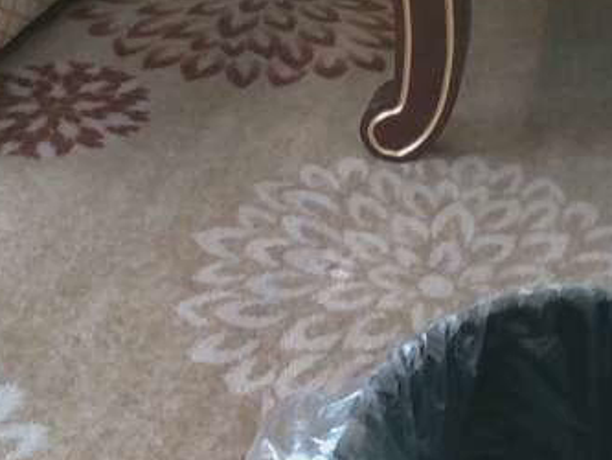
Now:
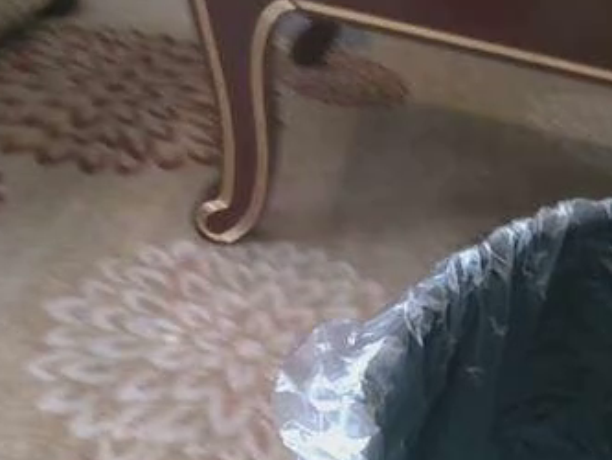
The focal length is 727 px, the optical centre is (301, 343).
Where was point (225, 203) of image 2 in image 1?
[399, 114]
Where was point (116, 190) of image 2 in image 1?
[271, 103]
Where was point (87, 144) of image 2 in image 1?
[237, 53]
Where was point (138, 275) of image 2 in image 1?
[300, 199]
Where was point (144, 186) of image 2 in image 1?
[302, 97]
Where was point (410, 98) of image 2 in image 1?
out of view
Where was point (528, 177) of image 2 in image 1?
out of view
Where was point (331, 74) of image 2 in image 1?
out of view
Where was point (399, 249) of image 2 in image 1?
out of view
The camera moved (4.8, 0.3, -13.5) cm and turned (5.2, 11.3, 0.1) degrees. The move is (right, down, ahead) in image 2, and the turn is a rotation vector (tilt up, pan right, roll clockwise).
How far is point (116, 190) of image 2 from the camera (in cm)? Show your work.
Same point in image 1: (271, 103)
Lens distortion: small
With the camera's turn undone = (271, 103) rotated by (-5.2, -11.3, -0.1) degrees = (126, 169)
Shift in y = 169 − 190 = -21 px
Pixels from centre = 169 − 343 = -174 px
Depth = (focal length × move down − pixels from centre × move ahead) / shift = (727 × 0.3 − (-174) × (-13.5)) / (-21) = (218.1 − 2349) / (-21) = -2130.9 / (-21) = 101.5 cm
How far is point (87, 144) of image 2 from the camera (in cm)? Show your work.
Same point in image 1: (237, 53)
Lens distortion: small
With the camera's turn undone = (237, 53) rotated by (-5.2, -11.3, -0.1) degrees = (92, 118)
Shift in y = 118 − 144 = -26 px
Pixels from centre = 118 − 343 = -225 px
Depth = (focal length × move down − pixels from centre × move ahead) / shift = (727 × 0.3 − (-225) × (-13.5)) / (-26) = (218.1 − 3037.5) / (-26) = -2819.4 / (-26) = 108.4 cm
